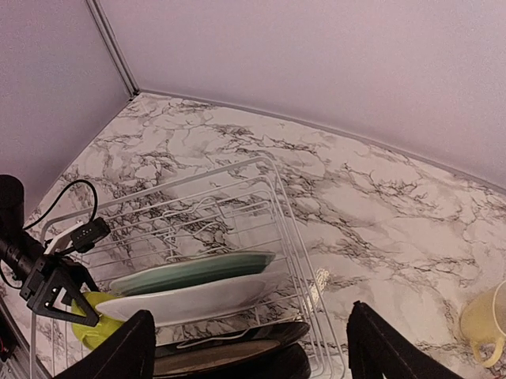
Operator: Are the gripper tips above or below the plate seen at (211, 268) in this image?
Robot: below
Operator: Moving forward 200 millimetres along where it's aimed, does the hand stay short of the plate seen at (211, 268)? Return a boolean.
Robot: false
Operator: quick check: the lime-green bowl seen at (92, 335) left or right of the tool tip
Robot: left
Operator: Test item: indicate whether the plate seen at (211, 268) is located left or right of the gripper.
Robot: left
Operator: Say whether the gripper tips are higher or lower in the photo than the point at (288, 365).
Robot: higher
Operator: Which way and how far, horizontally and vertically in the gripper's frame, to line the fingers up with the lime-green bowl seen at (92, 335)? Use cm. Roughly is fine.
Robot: left by 19 centimetres, down by 20 centimetres
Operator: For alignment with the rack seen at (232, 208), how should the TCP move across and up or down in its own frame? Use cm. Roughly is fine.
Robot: left by 2 centimetres, down by 15 centimetres
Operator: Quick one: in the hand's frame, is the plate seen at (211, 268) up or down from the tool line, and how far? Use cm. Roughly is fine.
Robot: down by 7 centimetres
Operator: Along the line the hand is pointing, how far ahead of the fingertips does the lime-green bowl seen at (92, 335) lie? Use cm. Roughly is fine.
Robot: 10 centimetres
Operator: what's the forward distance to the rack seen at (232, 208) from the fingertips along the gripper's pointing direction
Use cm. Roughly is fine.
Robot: 35 centimetres
